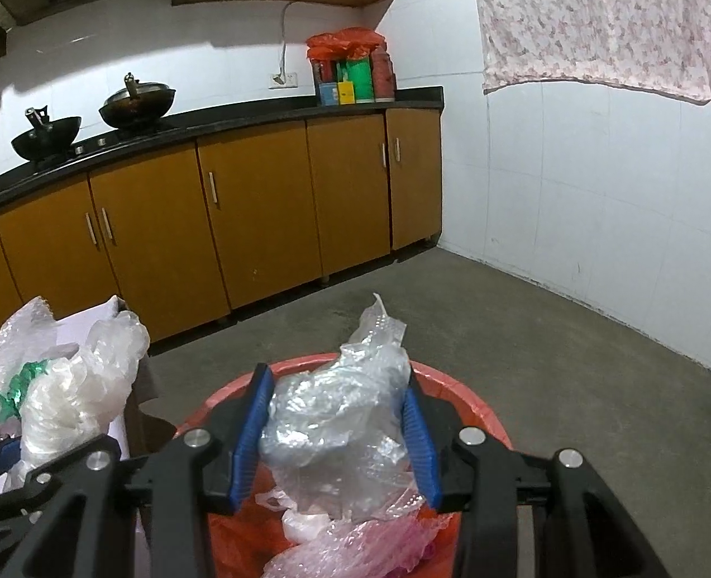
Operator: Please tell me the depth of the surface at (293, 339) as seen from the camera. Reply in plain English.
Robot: About 1219 millimetres.
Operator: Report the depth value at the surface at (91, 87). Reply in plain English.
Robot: The depth is 1009 millimetres.
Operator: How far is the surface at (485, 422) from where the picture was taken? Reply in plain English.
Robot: Its depth is about 253 millimetres.
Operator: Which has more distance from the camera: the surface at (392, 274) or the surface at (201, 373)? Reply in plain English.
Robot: That would be the surface at (392, 274).
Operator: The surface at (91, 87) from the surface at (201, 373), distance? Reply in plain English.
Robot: 1392 millimetres or so.
